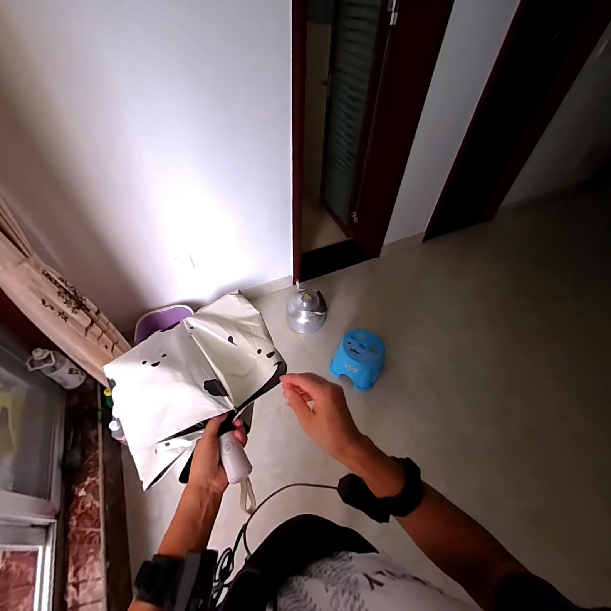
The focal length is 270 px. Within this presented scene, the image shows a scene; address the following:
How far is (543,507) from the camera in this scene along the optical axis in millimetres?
1143

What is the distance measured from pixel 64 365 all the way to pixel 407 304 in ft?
6.509

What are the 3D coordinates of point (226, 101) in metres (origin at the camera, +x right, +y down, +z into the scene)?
(-0.360, -0.933, 1.246)

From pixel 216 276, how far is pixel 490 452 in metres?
1.863

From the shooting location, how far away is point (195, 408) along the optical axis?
38.0 cm

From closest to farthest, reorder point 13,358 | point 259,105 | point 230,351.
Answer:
point 230,351 < point 13,358 < point 259,105

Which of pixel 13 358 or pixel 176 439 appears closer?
pixel 176 439

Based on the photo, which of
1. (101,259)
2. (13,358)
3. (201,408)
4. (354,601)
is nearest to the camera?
(354,601)

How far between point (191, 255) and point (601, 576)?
83.32 inches

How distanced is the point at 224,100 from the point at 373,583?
5.277 ft

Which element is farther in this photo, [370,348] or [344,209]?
[344,209]

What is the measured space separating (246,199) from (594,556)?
2035 millimetres

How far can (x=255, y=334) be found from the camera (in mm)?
398

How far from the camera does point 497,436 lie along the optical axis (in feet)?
4.928

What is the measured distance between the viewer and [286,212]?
161.6 centimetres

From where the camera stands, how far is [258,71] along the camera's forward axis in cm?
116.1

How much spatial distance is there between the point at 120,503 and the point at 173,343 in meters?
1.069

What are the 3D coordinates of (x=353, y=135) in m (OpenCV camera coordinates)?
(0.415, -1.464, 2.341)

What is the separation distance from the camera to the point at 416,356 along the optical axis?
2037mm

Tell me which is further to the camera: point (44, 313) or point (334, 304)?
point (334, 304)

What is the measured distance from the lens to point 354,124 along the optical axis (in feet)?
7.610

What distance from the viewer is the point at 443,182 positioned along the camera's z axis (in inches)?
83.85

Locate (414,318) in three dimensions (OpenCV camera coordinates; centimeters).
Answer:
(79.9, 9.4, 199.6)
